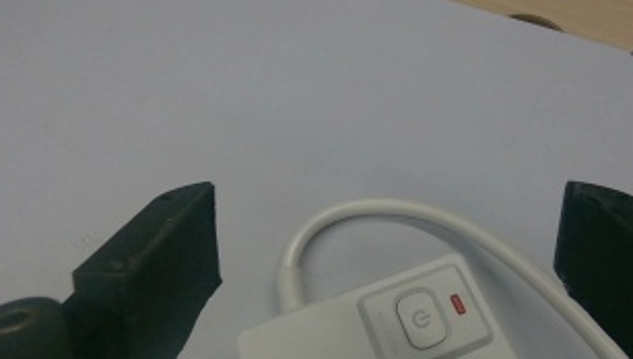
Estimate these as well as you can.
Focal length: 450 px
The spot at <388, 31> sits 0.256 metres from the camera.
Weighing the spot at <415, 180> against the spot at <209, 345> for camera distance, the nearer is the spot at <209, 345>.
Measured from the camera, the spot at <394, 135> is 0.217 metres away.
